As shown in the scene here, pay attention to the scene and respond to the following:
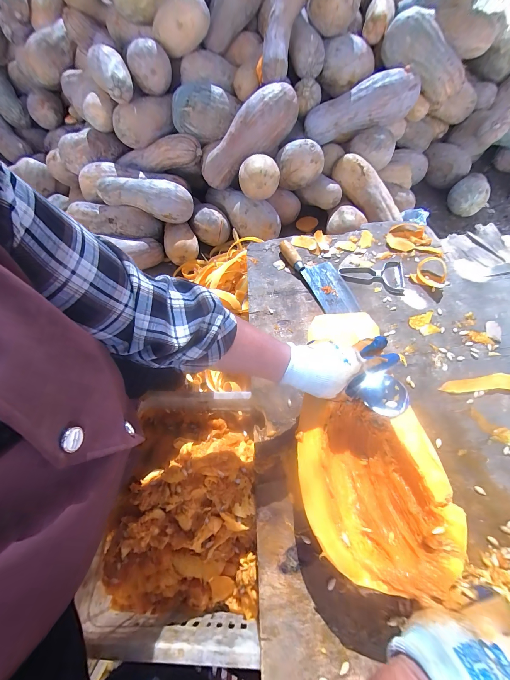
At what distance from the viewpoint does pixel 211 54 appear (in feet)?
3.370

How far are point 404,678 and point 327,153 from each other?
1.478 m

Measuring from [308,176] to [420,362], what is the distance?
0.833 m

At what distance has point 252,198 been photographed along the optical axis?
101.4cm

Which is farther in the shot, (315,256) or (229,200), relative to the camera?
(229,200)

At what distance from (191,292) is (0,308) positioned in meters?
0.192

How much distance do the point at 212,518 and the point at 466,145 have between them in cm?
188.8

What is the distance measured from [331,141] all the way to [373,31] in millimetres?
361

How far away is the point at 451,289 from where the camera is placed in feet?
1.973

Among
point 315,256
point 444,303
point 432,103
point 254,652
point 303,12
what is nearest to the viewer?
point 254,652

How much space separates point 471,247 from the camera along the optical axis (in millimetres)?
670

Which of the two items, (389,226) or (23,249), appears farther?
(389,226)

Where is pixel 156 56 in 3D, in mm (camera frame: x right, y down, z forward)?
(-353, -1013, 952)

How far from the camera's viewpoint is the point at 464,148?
1301mm

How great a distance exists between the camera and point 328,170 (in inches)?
46.88

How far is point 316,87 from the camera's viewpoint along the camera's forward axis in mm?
1093

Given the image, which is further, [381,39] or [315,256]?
[381,39]

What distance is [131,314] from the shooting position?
26.0cm

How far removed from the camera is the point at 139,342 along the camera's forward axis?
0.267 metres

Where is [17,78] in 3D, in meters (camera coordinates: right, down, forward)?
(-1.155, -1.272, 1.293)

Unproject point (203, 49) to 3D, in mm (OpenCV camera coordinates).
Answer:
(-198, -1125, 1030)

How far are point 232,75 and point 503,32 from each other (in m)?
1.224

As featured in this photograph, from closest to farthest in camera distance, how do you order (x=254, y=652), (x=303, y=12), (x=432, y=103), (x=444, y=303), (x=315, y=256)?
(x=254, y=652)
(x=444, y=303)
(x=315, y=256)
(x=303, y=12)
(x=432, y=103)
